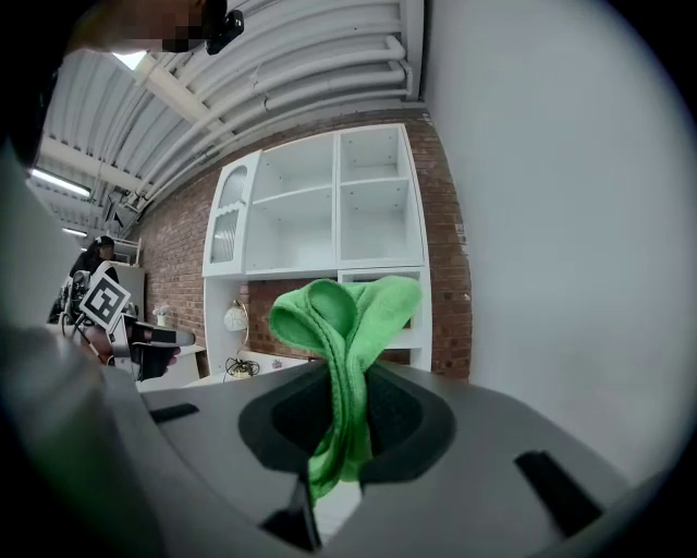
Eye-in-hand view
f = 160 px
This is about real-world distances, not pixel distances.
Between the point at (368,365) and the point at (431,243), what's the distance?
around 84.9 centimeters

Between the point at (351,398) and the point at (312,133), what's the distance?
around 156.6 centimeters

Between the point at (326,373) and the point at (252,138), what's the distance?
around 196.0 centimeters

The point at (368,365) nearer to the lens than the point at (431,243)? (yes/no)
yes

